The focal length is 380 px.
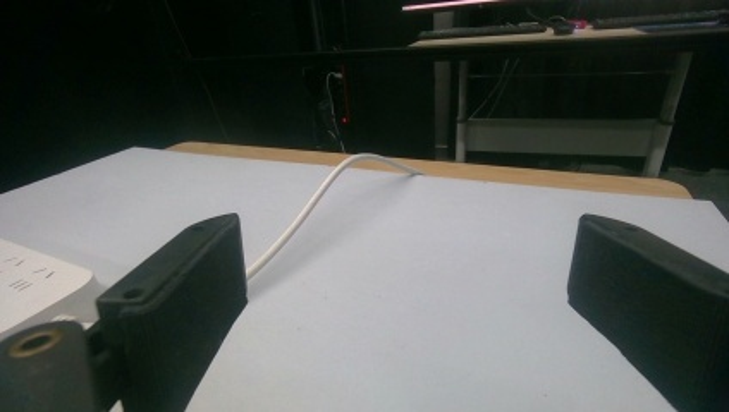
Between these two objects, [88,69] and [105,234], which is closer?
[105,234]

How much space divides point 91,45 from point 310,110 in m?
0.83

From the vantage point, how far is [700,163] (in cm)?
199.6

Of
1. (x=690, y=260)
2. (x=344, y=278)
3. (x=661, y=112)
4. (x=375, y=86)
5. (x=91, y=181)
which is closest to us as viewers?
(x=690, y=260)

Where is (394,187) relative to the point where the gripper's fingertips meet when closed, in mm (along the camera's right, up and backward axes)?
(26, 26, -310)

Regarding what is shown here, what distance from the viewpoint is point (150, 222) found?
15.43 inches

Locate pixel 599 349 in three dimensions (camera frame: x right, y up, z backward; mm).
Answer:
(131, -80, -206)

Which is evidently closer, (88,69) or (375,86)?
(88,69)

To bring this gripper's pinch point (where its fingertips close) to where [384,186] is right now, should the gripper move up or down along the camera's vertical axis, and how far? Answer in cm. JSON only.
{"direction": "up", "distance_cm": 2.9}

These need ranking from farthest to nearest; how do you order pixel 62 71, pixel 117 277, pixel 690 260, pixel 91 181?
pixel 62 71 > pixel 91 181 > pixel 117 277 > pixel 690 260

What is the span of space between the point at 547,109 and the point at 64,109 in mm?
2110

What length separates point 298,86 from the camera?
1.65 m

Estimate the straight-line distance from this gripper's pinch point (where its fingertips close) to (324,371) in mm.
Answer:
132

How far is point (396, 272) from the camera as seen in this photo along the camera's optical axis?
284 millimetres

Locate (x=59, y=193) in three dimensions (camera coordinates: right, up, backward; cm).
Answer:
(-40.1, 1.6, -48.9)

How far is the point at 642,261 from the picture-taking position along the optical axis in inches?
2.91

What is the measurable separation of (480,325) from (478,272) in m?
0.06

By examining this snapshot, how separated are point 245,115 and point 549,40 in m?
1.20

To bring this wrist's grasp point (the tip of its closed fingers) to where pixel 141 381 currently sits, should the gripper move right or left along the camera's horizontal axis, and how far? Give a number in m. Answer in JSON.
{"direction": "left", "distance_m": 0.043}

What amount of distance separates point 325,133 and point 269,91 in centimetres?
39.0

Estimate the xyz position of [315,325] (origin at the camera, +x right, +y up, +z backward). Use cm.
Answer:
(-3.1, -7.7, -24.0)

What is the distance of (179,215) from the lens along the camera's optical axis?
40.1 centimetres

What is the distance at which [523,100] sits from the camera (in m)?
2.07

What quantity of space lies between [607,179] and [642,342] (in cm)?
44.2

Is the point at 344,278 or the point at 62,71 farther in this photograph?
the point at 62,71

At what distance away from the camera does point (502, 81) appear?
206.1 centimetres

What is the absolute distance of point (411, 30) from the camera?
6.027 feet
